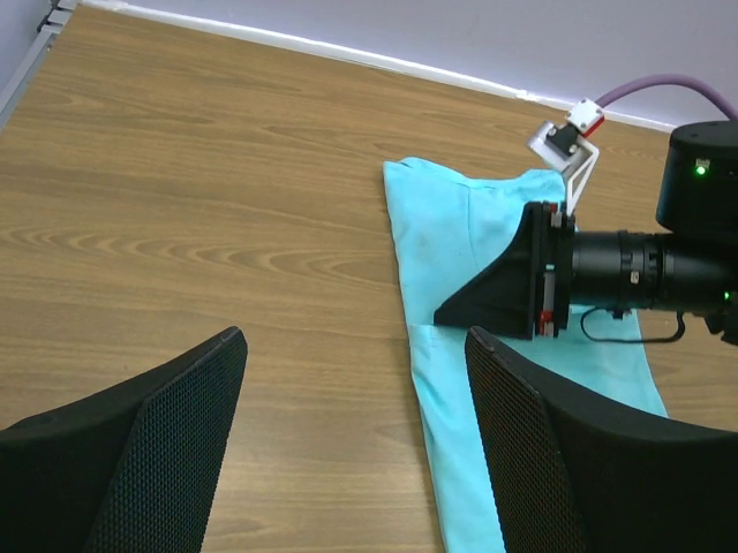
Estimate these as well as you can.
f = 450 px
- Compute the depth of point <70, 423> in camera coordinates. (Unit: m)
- 0.073 m, roughly.
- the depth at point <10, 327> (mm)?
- Close to 330 mm.
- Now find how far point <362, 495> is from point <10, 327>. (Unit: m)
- Estimated: 0.288 m.
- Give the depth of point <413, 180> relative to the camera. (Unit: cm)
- Maybe 46.9 cm.
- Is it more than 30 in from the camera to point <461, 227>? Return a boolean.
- False
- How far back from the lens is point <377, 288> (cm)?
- Close to 41.9 cm.
